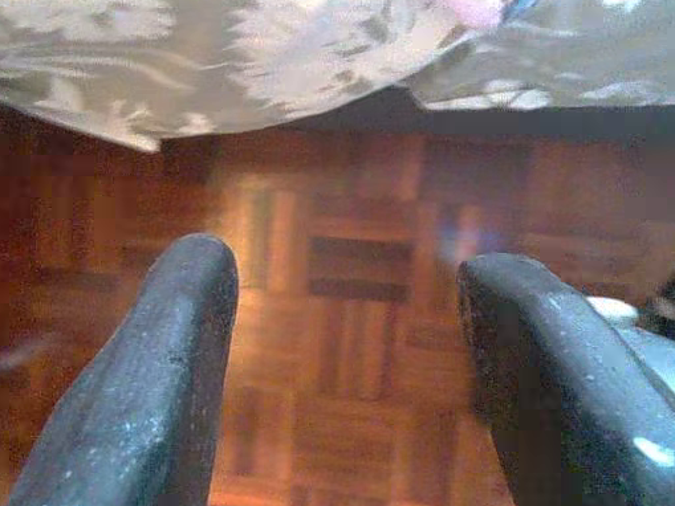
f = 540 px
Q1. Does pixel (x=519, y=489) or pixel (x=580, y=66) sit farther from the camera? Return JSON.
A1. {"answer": "pixel (x=580, y=66)"}

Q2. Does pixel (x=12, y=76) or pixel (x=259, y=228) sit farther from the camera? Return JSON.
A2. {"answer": "pixel (x=259, y=228)"}

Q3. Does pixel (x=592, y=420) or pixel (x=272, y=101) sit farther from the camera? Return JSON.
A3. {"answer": "pixel (x=272, y=101)"}

